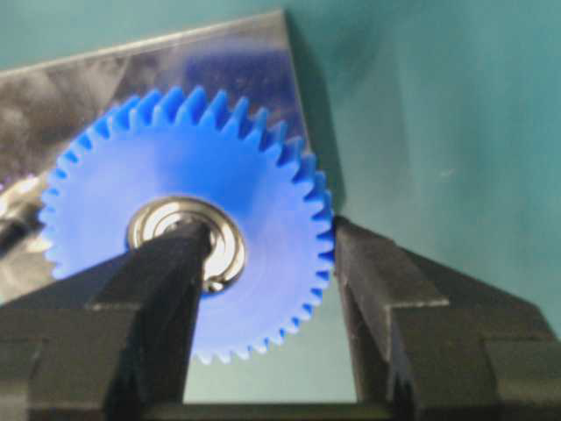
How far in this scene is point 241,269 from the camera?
16.1cm

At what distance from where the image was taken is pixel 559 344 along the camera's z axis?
0.264ft

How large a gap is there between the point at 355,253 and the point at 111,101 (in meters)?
0.13

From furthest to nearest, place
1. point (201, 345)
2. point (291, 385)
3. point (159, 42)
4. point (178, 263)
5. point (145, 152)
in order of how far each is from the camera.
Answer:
point (291, 385)
point (159, 42)
point (201, 345)
point (145, 152)
point (178, 263)

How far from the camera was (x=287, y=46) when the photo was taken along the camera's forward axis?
0.21 metres

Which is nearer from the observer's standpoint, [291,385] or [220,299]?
[220,299]

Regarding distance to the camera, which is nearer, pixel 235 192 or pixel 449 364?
pixel 449 364

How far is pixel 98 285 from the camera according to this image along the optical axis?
99 mm

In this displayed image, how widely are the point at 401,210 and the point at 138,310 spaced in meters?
0.18

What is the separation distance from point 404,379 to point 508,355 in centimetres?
1.6

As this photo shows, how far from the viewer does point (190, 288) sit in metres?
0.13

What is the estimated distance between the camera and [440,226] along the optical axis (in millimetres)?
251

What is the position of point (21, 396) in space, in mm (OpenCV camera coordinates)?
(-35, 25, 78)

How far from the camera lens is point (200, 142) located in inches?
5.70

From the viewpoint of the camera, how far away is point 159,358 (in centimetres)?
11.7

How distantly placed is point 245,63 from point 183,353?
12.1cm

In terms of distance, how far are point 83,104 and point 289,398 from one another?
0.596 ft

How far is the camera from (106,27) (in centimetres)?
22.8

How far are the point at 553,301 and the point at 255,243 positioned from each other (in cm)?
17.2

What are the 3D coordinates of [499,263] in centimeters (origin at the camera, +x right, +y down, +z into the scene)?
(10.0, 2.0, 25.6)

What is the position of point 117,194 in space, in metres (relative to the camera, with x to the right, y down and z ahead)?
(-0.042, -0.007, 0.152)

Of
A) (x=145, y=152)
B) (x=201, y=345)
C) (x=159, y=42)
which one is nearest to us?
(x=145, y=152)

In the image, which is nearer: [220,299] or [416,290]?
[416,290]
